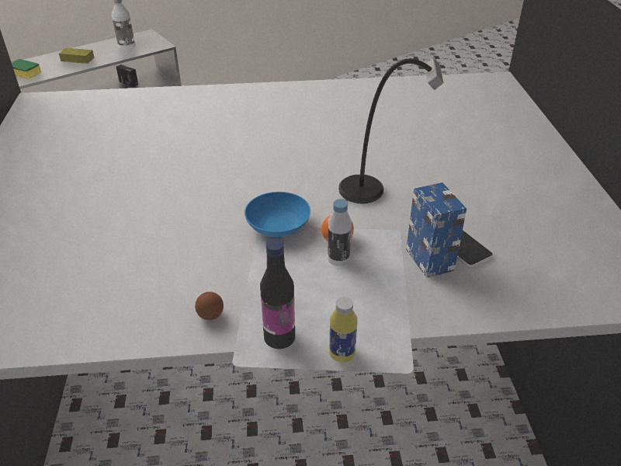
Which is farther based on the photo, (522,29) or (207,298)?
(522,29)

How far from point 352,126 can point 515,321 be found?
31.99 inches

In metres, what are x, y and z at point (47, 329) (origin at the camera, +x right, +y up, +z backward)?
(-0.506, -0.186, -1.176)

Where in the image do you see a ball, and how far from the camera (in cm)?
(209, 305), 115.8 cm

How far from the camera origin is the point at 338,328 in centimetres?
105.9

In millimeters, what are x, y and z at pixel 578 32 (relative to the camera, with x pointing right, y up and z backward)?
(705, 528, -1605)

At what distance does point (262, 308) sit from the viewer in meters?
1.091

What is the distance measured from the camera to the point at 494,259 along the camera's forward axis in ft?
4.355

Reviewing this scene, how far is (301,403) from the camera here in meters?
2.138

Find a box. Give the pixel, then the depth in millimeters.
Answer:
(435, 229), 1200 millimeters

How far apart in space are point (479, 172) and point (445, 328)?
1.862 feet

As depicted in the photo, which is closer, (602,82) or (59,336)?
(59,336)

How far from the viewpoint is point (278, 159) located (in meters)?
1.641

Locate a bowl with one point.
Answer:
[277,213]

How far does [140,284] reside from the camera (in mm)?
1271

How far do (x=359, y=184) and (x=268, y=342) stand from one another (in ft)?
1.745

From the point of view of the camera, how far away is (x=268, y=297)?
105.6cm

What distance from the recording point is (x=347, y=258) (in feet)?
4.291

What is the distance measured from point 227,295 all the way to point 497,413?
1.283 metres

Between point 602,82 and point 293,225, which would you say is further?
point 602,82

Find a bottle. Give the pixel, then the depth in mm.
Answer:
(343, 331), 1059 mm
